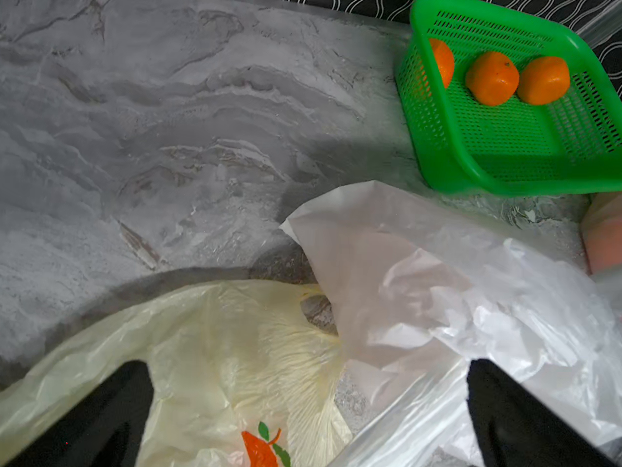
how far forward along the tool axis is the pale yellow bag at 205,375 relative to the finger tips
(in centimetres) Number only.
10.6
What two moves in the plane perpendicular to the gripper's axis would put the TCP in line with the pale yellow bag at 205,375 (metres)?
left: 0.083, down: 0.142
